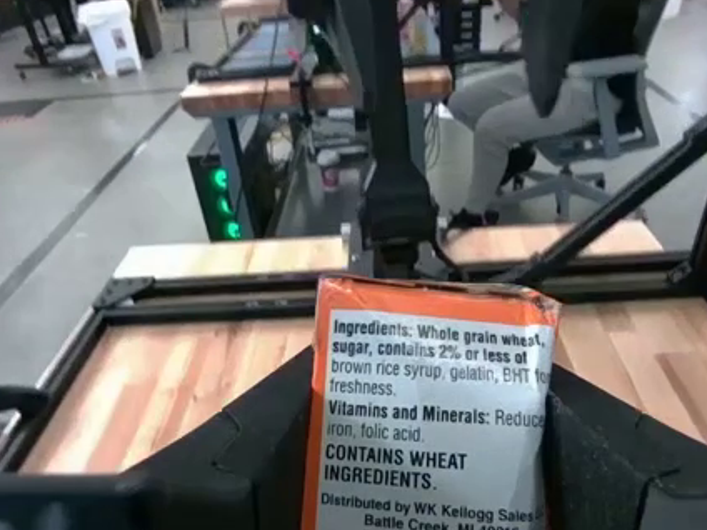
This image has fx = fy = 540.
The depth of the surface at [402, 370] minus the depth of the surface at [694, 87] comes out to -3.40 metres.
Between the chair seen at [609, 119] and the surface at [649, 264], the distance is 1.63 metres.
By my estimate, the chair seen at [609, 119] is 2.06 metres from the camera.
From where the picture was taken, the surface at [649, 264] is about 0.66 metres away.
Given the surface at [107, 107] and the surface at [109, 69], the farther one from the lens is the surface at [109, 69].
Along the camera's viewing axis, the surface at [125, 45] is 5.48 metres out.
